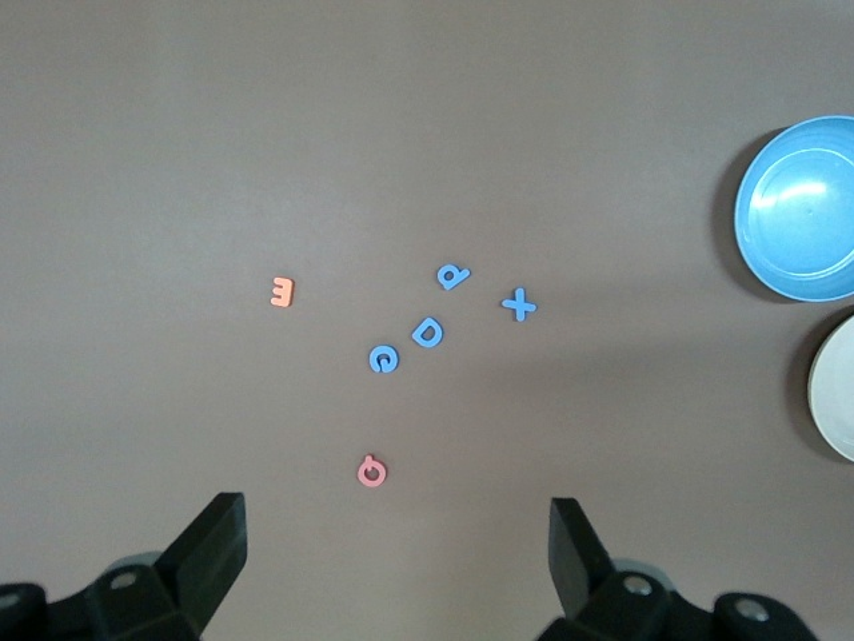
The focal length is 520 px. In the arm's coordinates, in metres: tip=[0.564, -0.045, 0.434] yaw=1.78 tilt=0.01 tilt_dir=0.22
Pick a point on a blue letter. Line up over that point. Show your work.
Blue letter: at (429, 323)
Going straight down, the gripper lands at: (422, 342)
Gap right in the image: about 0.008 m
Gap up in the image: about 0.022 m
Image right, in the arm's axes = (cos(yaw), sin(yaw)) = (cos(1.78), sin(1.78)) = (-0.208, 0.978)
Image up, in the arm's axes = (-sin(yaw), cos(yaw)) = (-0.978, -0.208)
Move = gap right * image right + gap up * image up = 0.008 * (-0.208, 0.978) + 0.022 * (-0.978, -0.208) = (-0.023, 0.003) m
Target = tip + move = (0.564, -0.045) + (-0.023, 0.003) = (0.541, -0.042) m
Distance to move = sqrt((-0.023)^2 + 0.003^2) = 0.023 m
Lined up before the move (within 0.02 m)? 0.023 >= 0.02, so no
